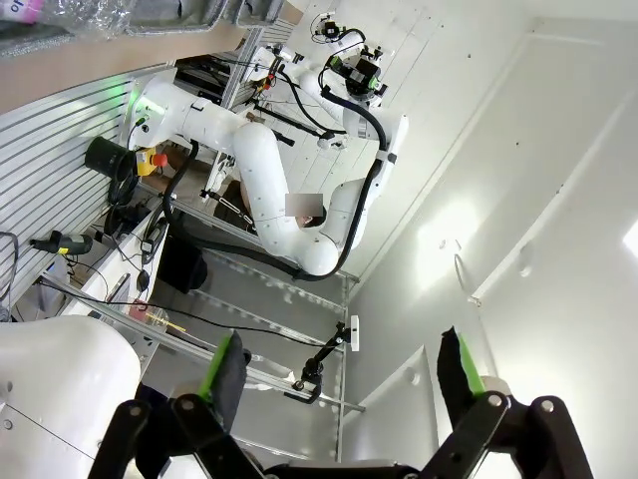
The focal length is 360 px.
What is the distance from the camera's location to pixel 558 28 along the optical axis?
2.336 m

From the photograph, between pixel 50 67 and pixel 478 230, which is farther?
pixel 478 230

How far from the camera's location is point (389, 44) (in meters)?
3.102

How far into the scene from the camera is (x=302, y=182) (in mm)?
3946

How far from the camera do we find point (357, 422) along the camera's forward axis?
293.4cm

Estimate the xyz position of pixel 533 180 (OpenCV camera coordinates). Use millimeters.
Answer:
(1459, -445, 2166)

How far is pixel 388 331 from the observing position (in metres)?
3.286

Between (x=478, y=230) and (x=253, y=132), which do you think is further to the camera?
(x=478, y=230)

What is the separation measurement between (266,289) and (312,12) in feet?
9.552

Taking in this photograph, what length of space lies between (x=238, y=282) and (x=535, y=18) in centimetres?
424.0

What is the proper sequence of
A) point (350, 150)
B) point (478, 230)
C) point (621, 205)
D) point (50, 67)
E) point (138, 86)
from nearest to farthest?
point (50, 67) < point (138, 86) < point (621, 205) < point (478, 230) < point (350, 150)

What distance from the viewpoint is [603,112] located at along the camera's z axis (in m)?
1.642

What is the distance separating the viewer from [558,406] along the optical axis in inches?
3.20

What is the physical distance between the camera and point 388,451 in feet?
7.626

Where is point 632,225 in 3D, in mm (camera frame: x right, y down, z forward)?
(1492, -95, 1267)

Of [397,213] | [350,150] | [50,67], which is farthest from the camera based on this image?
[397,213]

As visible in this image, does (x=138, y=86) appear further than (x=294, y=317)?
No

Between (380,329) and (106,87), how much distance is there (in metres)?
3.222

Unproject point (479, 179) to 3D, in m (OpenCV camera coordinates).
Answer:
(1.366, -0.567, 2.885)

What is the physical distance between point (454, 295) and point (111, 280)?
2.316 meters

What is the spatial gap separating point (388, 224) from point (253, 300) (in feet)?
5.736

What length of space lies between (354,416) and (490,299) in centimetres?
168.8

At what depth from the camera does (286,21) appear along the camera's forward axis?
2.099 meters
